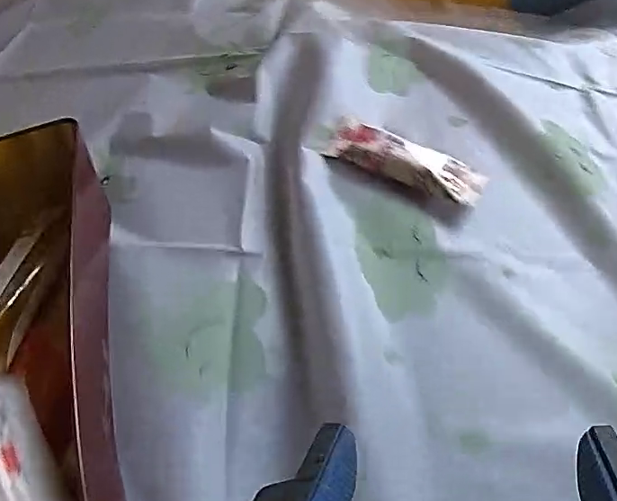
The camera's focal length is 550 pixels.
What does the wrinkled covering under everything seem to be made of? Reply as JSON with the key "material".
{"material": "fabric"}
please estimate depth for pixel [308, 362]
about 8.9 in
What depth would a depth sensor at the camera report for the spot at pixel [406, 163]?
about 11.0 in
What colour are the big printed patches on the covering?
pale green
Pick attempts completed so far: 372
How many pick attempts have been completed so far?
372 pick attempts
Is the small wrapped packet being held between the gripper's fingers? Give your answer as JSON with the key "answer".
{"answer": "no"}
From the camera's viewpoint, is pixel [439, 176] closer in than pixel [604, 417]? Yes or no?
no
